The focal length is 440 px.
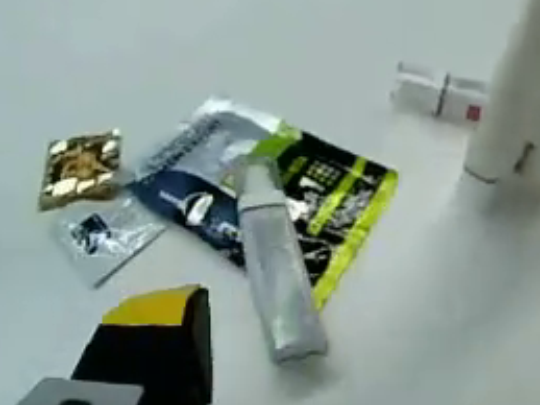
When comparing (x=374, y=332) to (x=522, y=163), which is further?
(x=522, y=163)

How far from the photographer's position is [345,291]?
0.787 ft

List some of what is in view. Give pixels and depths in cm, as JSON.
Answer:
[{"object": "sachets", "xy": [324, 195], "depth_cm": 28.0}, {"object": "bench", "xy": [345, 7], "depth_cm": 45.0}]

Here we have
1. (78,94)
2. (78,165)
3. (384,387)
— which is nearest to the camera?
(384,387)

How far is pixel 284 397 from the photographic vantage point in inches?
8.04

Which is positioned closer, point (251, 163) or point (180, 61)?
point (251, 163)

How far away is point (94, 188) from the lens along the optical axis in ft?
0.938

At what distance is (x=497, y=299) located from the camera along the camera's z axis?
0.743 ft

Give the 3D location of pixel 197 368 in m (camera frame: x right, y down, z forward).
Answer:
(-0.020, 0.040, 0.102)

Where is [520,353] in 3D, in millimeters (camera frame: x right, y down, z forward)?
(126, 90, 204)

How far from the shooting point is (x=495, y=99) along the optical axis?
20.3 centimetres

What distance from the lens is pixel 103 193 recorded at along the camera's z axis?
284mm

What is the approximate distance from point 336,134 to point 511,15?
33.5cm

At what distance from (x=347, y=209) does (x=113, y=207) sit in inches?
5.95

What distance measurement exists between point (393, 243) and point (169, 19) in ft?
1.068

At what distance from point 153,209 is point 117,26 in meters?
0.248

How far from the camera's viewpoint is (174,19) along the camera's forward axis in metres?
0.428

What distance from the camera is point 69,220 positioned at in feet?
0.891
